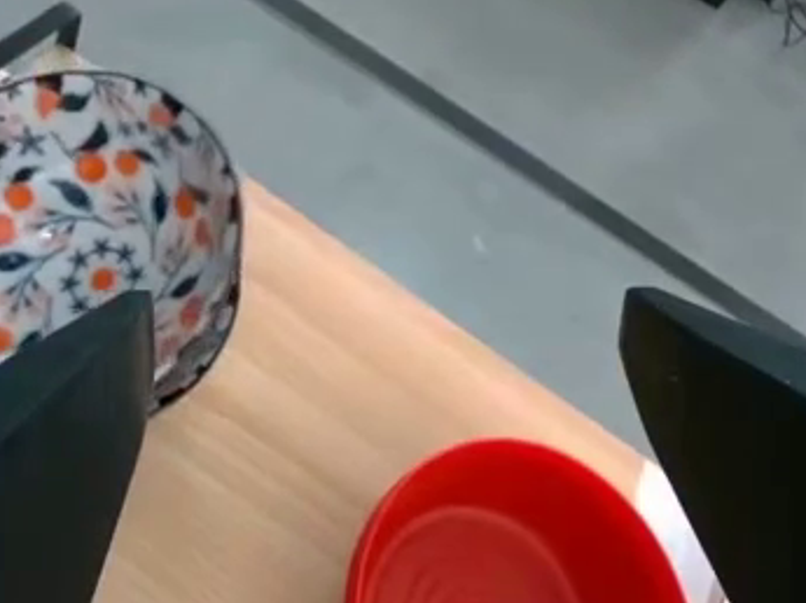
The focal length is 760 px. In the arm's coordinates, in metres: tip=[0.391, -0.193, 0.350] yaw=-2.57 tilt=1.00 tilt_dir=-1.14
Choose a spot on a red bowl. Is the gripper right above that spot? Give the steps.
Red bowl: pixel (515, 534)
Spot straight below the gripper: (248, 586)
Gap right in the picture ≈ 0.102 m
Gap up in the picture ≈ 0.020 m
Picture right, in the arm's axes = (cos(yaw), sin(yaw)) = (cos(-2.57), sin(-2.57)) = (-0.841, -0.541)
Picture up, in the arm's axes = (-sin(yaw), cos(yaw)) = (0.541, -0.841)
Move = gap right × picture right + gap up × picture up = 0.102 × (-0.841, -0.541) + 0.020 × (0.541, -0.841) = (-0.075, -0.072) m
Target = tip + move = (0.391, -0.193) + (-0.075, -0.072) = (0.316, -0.265) m
Length of the move = √((-0.075)² + (-0.072)²) = 0.104 m
Lined up (within 0.02 m)? 0.104 ≥ 0.02, so no
